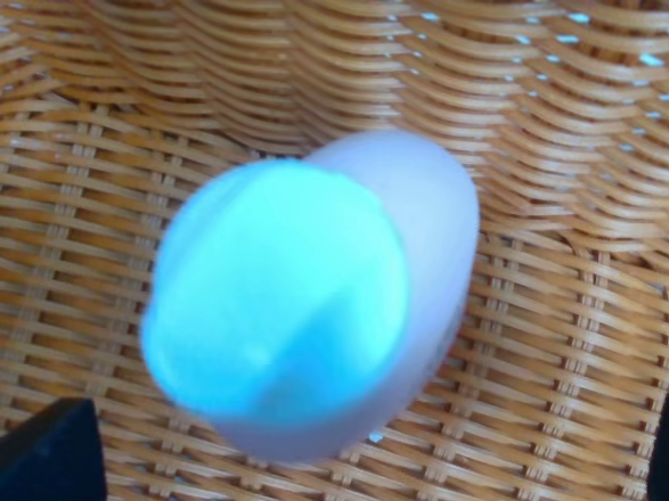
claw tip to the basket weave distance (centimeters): 7.8
